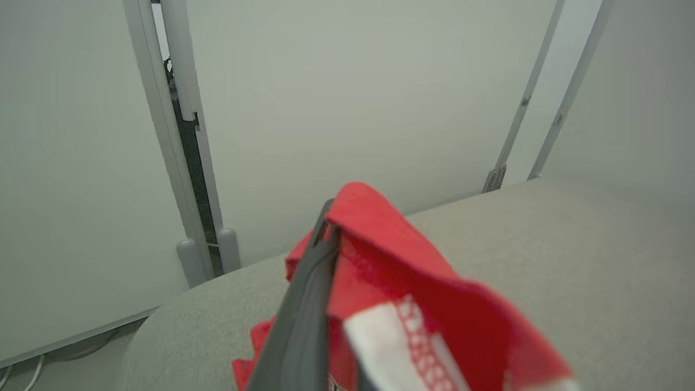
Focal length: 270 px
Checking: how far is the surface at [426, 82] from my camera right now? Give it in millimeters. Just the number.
677
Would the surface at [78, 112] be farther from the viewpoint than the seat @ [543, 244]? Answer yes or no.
No.
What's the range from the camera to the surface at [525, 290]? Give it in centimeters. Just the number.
34.7
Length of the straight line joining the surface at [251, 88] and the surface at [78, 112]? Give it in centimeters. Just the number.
25.0
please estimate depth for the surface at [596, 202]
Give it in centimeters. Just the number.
58.8
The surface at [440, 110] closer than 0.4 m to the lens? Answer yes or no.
No.
